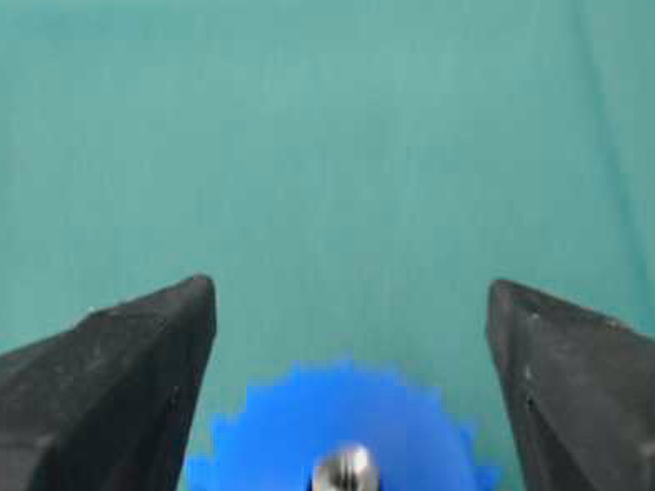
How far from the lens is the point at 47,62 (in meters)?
0.299

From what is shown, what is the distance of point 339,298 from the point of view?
26.3cm

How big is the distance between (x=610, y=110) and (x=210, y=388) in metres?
0.133

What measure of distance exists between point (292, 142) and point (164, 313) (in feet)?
0.508

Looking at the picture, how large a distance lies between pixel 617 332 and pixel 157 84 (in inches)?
7.76

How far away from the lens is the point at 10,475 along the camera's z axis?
0.292ft

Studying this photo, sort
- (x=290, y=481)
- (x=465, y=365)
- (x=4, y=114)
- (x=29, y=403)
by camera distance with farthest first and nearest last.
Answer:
(x=4, y=114) > (x=465, y=365) > (x=290, y=481) > (x=29, y=403)

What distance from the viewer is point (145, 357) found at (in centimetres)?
12.5

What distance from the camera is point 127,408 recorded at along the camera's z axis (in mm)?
119

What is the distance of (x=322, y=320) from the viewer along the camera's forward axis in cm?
26.0

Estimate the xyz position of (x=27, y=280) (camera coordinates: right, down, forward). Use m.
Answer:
(-0.073, 0.009, 0.264)

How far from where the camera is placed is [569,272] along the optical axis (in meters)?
0.269

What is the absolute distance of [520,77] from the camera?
300 millimetres

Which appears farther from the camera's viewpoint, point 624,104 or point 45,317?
point 624,104

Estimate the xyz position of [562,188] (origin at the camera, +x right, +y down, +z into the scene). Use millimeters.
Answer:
(61, -15, 281)

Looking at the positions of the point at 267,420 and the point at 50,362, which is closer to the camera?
the point at 50,362

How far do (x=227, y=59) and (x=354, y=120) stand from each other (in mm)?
40

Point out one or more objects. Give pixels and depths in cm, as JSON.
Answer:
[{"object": "shaft", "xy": [349, 480], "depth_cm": 19.3}]
